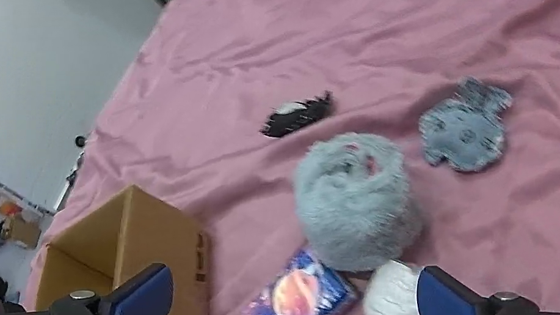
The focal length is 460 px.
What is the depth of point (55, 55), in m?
1.421
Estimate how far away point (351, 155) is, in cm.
28.0
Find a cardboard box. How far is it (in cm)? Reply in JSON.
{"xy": [132, 231], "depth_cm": 33.0}
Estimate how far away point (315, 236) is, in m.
0.266
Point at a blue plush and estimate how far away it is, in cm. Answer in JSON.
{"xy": [360, 214], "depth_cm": 24.6}
